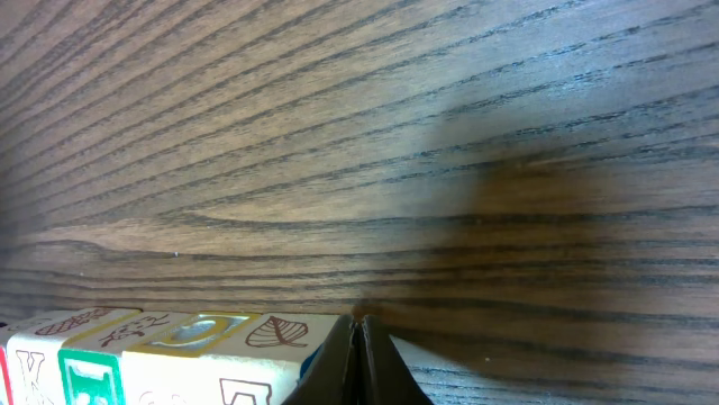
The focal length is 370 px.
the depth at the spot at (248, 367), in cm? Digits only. 8.6
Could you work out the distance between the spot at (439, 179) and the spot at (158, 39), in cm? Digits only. 10.7
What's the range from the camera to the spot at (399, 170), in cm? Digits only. 9.7
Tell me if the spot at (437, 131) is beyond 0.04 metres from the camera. Yes.
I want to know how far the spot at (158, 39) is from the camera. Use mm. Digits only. 124
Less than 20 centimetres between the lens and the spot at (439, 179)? Yes.
